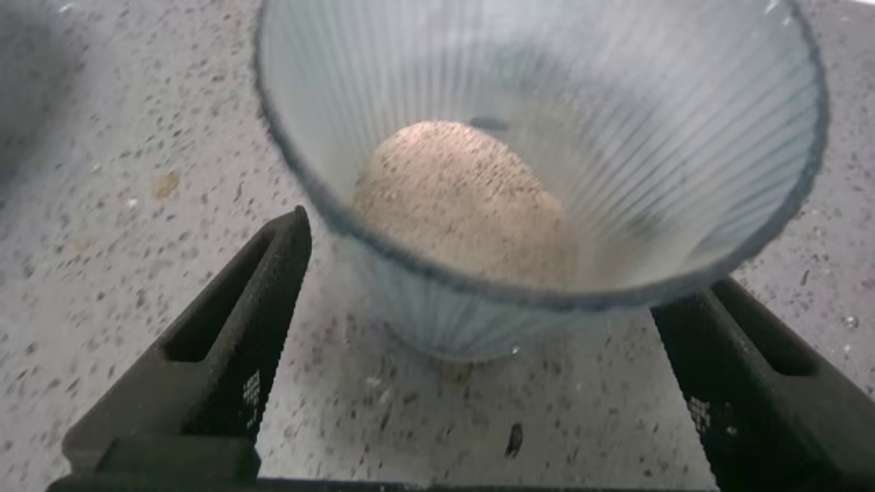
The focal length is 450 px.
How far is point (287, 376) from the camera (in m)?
0.15
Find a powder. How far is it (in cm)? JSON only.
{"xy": [451, 196], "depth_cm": 17.2}
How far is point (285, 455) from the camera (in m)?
0.14
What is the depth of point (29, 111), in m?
0.18
